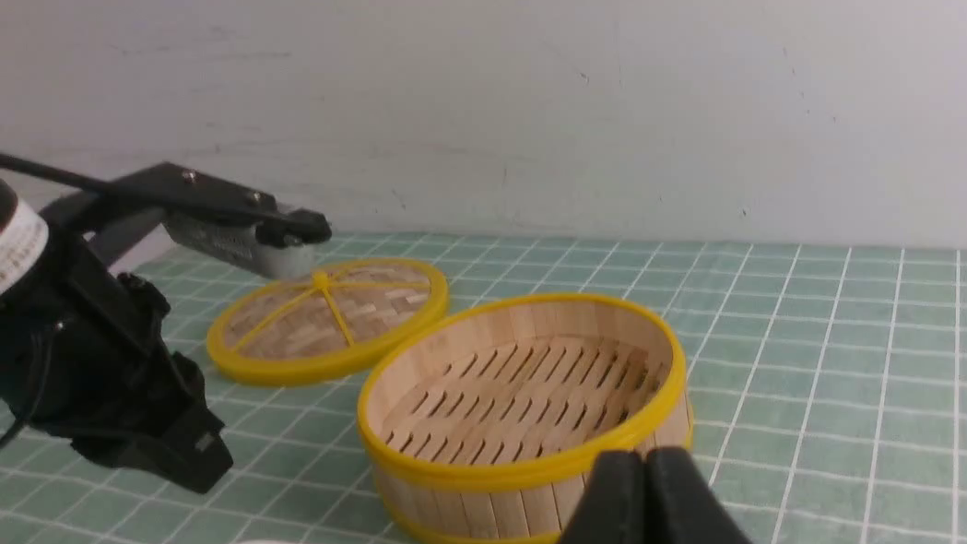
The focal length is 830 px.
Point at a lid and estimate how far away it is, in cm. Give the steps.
Pixel: (309, 331)
Edges: (212, 360), (446, 284)
Apparent size = √((446 - 212)² + (360 - 284)²) = 246 px
Physical size ≈ 21.6 cm
Distance from the camera = focal length · physical size / apparent size = 830 · 21.6 / 246 = 72.9 cm
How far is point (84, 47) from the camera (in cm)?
106.7
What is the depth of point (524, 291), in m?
0.865
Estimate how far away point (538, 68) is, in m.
0.879
